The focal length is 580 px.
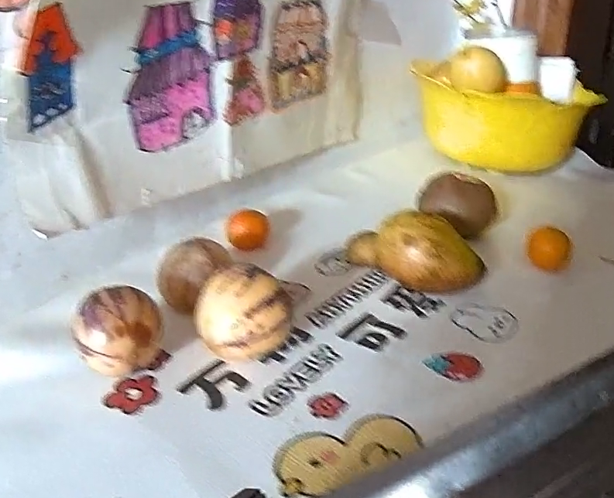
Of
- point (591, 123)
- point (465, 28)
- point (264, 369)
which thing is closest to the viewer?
point (264, 369)

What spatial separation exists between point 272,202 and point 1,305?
0.843 ft

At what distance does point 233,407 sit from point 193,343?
6.3cm

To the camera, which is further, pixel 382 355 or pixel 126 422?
pixel 382 355

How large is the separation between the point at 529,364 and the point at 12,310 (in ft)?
1.128

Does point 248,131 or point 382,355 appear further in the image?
point 248,131

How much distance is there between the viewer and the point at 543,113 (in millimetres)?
527

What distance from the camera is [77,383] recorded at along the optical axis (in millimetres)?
303

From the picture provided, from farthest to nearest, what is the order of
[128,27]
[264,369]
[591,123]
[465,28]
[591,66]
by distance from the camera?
[591,123] → [591,66] → [465,28] → [128,27] → [264,369]

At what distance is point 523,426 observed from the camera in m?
0.246

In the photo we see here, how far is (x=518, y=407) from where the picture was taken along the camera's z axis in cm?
25.2

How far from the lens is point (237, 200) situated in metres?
0.507

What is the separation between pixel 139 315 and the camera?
11.60 inches

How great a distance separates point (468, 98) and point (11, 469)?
493 mm

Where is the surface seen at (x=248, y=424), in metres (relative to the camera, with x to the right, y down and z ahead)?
(-0.030, 0.085, 0.273)

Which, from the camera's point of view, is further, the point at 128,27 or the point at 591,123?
the point at 591,123

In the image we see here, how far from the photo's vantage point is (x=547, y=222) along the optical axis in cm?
48.8

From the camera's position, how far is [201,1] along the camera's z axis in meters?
0.410

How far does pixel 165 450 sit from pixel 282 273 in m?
0.177

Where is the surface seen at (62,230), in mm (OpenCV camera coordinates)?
(-161, -18, 354)

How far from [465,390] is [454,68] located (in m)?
0.354

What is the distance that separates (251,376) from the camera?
30.7cm

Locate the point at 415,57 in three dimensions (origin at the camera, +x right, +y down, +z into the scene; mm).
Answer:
(119, -233, 657)
